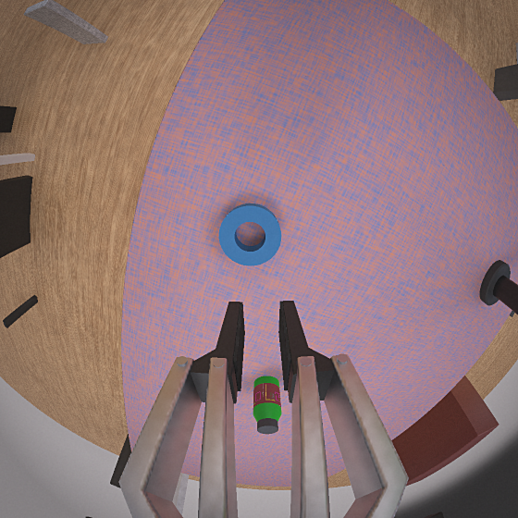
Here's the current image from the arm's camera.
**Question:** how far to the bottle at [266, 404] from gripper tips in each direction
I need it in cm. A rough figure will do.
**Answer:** Right by 1 cm; down by 22 cm; forward by 7 cm

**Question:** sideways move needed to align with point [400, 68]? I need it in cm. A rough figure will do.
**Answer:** Right by 17 cm

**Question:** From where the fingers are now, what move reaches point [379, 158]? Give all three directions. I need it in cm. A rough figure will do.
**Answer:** Right by 13 cm; up by 10 cm; forward by 14 cm

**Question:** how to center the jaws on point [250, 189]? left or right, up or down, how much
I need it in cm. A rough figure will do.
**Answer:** Left by 1 cm; up by 6 cm

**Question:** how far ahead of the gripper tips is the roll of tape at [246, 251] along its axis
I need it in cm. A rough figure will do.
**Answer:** 12 cm

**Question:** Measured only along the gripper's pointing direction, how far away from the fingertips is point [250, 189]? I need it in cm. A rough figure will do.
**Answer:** 14 cm

